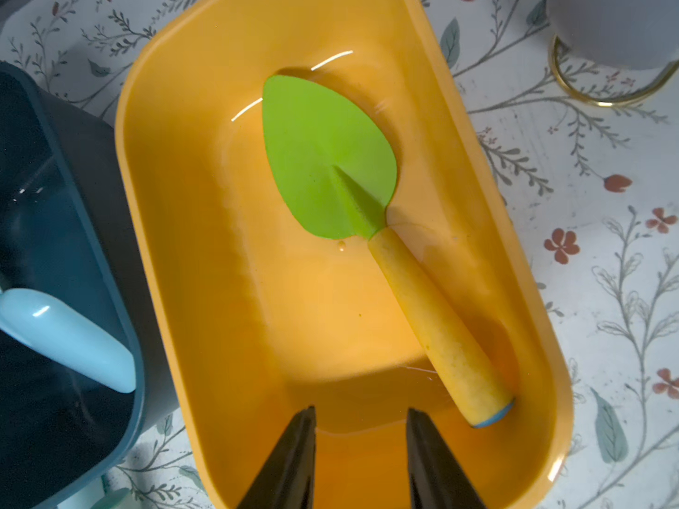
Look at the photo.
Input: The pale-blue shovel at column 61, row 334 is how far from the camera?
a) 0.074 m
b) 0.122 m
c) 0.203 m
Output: c)
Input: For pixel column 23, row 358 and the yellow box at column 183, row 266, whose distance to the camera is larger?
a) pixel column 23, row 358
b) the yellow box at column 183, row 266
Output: a)
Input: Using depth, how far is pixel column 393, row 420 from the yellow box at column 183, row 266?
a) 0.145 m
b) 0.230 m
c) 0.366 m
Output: a)
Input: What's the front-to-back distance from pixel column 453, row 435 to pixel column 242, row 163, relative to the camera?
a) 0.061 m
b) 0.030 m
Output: a)
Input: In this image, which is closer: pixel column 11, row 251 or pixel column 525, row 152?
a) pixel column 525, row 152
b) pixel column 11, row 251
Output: a)
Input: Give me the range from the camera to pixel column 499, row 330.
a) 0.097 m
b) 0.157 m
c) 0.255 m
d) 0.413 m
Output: b)
